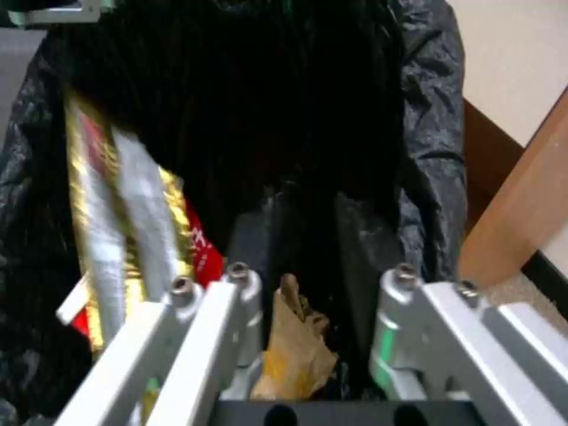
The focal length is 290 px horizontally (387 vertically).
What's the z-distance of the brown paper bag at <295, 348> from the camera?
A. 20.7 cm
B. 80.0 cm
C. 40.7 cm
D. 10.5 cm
A.
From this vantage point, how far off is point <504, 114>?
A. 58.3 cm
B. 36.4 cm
B.
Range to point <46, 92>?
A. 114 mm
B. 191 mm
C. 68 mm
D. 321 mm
B.
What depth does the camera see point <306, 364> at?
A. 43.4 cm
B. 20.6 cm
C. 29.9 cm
B.
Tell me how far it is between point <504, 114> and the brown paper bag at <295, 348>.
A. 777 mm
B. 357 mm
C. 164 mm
B.
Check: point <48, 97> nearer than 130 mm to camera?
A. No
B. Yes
A.
